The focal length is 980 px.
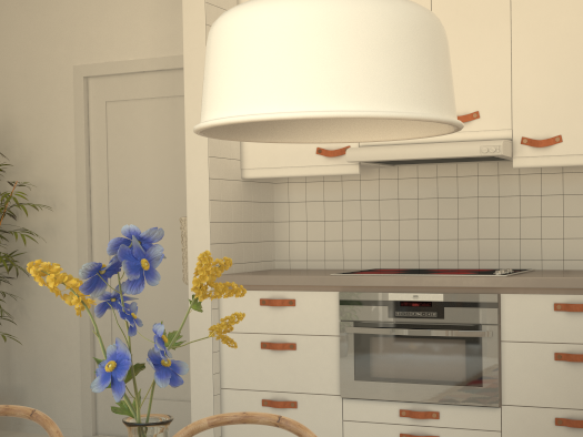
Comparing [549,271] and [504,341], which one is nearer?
[504,341]

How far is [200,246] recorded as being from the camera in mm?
4386

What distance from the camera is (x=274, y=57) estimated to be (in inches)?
29.6

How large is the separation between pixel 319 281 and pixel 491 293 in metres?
0.74

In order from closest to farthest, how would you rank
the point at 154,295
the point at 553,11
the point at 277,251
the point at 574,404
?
the point at 574,404 < the point at 553,11 < the point at 277,251 < the point at 154,295

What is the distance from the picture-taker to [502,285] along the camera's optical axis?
380 cm

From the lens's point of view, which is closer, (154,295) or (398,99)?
(398,99)

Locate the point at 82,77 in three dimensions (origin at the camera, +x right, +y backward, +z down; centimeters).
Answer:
(-112, -542, -76)

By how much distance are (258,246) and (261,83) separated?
4.01 meters

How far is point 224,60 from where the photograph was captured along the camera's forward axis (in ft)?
2.57

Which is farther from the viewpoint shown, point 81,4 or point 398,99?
point 81,4

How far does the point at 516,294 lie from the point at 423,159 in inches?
27.4

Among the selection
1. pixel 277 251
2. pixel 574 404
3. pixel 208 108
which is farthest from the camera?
pixel 277 251

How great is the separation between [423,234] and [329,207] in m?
0.50

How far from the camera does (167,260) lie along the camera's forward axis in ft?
17.2

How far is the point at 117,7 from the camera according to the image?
533cm

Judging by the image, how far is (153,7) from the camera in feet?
17.1

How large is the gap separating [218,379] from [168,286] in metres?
0.97

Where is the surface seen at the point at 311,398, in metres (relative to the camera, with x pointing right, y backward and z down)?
(0.09, -4.20, 0.77)

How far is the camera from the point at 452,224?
450cm

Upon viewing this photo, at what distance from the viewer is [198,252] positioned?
4.39m

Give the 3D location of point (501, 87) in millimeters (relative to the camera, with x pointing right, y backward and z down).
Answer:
(869, -4060, -544)

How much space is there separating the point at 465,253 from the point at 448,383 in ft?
2.51
